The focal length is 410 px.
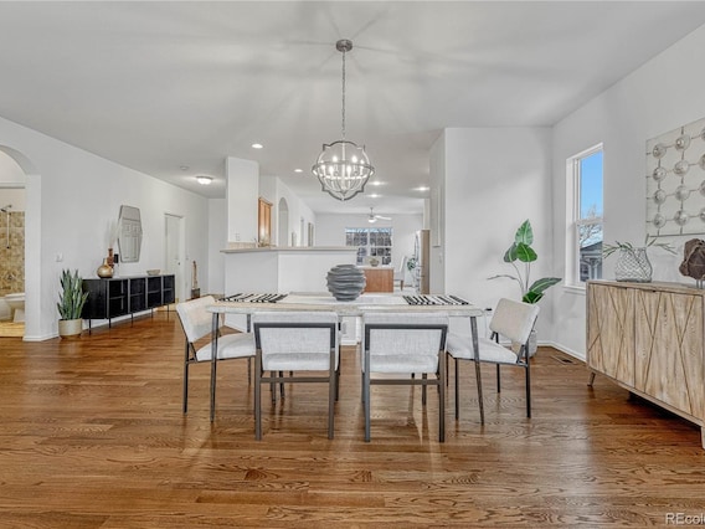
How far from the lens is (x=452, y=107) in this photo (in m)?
4.24

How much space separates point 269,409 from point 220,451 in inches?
25.7

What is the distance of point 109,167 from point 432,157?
5061 millimetres

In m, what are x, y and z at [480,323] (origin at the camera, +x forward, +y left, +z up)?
(4.86, -1.53, -0.70)

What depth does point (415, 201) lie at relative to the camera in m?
11.2

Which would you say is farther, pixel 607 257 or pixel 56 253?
pixel 56 253

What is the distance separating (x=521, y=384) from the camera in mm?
3459

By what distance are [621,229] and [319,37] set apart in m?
3.05

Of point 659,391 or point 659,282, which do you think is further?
point 659,282

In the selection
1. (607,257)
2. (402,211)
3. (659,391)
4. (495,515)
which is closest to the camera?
(495,515)

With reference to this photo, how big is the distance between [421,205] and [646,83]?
28.0ft

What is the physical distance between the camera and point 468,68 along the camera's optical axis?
3374mm

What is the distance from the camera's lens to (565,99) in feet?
13.4

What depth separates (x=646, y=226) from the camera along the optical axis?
3329mm

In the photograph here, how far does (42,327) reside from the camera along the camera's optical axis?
5.15m

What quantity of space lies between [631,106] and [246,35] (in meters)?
3.23

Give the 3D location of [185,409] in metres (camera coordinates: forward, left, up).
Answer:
(2.78, 1.15, -0.99)

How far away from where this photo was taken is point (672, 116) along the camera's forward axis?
3061 mm

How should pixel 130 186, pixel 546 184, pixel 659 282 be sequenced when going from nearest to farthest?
1. pixel 659 282
2. pixel 546 184
3. pixel 130 186

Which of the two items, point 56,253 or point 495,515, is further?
point 56,253

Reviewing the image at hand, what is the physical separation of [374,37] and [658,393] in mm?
3008

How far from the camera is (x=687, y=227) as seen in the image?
2895 millimetres

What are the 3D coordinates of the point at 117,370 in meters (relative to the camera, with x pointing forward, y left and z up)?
(3.84, 2.24, -1.01)
